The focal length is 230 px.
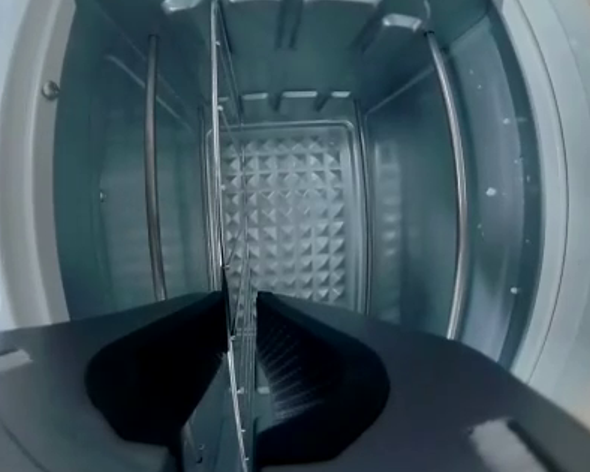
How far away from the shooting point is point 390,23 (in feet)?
0.315

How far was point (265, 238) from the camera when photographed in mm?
306

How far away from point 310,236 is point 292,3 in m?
0.262

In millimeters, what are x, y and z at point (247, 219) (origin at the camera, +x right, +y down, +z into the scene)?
(-62, -21, 297)

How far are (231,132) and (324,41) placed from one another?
0.602 feet

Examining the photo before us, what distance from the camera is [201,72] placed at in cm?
13.1

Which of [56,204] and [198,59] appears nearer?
[56,204]

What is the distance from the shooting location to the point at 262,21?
0.287ft

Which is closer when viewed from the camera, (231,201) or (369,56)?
(369,56)

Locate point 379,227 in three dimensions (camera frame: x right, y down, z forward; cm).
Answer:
(10.9, -0.9, 29.5)

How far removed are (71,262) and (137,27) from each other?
0.397 ft

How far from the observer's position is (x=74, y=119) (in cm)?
5.3

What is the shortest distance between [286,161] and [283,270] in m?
0.149

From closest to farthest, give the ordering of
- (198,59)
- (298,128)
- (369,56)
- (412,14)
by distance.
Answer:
(412,14) < (198,59) < (369,56) < (298,128)

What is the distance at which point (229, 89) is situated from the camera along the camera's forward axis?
0.543 feet

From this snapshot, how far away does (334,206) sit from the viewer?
0.308 meters

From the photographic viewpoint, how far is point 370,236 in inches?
12.27

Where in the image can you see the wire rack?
(216, 155)
